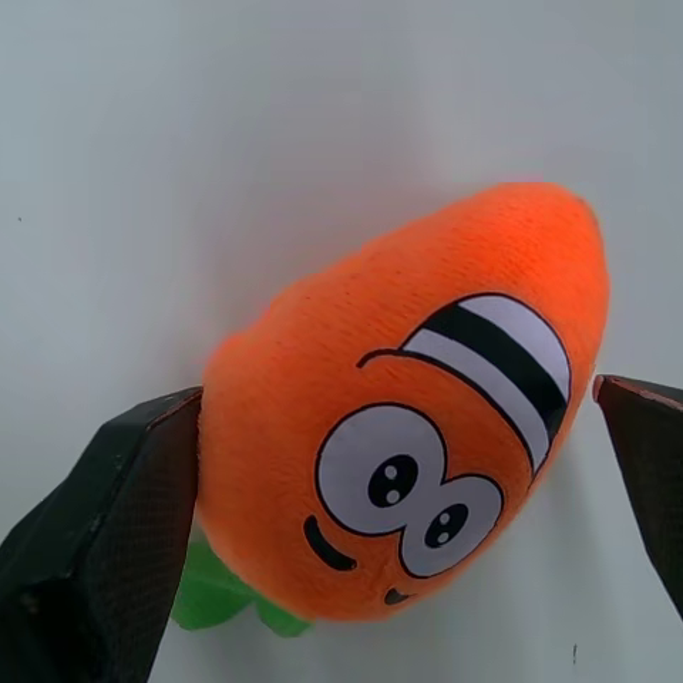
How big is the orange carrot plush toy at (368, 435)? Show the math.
True size: about 7.7 cm
Edges: (202, 526), (607, 305)
Apparent size = sqrt((607 - 202)^2 + (526 - 305)^2) = 461 px
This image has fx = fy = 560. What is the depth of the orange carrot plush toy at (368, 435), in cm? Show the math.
Depth = focal length * true size / apparent size = 560 * 7.7 / 461 = 9.4 cm
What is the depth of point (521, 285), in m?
0.089
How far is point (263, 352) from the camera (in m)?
0.088
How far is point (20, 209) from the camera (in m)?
0.103
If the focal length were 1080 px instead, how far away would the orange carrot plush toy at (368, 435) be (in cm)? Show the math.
Depth = focal length * true size / apparent size = 1080 * 7.7 / 461 = 18.0 cm
